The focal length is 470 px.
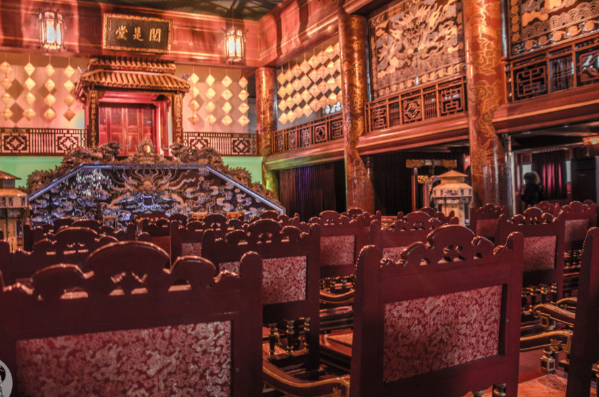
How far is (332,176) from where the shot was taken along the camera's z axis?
416 inches

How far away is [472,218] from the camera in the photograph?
359cm

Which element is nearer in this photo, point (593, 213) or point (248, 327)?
point (248, 327)

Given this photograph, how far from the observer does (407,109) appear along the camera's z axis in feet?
25.7

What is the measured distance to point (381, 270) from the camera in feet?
3.61

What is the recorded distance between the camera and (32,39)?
10.4m

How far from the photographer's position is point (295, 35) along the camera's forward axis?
423 inches

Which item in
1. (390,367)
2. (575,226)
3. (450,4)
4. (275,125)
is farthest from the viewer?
(275,125)

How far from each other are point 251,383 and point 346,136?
25.7 ft

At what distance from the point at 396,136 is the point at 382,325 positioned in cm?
683

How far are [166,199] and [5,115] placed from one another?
168 inches

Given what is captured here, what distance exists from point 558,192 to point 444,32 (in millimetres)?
4536

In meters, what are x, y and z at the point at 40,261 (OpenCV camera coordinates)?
(-0.92, 0.22, 1.65)

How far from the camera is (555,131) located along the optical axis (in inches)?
243

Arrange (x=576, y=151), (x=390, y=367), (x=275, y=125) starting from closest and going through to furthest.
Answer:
(x=390, y=367), (x=576, y=151), (x=275, y=125)

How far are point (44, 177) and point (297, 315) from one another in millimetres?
7516

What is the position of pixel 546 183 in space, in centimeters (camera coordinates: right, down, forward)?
(515, -32, 995)

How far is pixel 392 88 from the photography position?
326 inches

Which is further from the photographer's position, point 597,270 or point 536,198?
point 536,198

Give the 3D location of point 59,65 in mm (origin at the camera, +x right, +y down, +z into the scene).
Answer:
(-5975, -3318, 11573)

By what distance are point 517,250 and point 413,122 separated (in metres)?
6.59

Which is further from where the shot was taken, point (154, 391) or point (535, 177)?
point (535, 177)

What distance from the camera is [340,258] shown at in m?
2.93
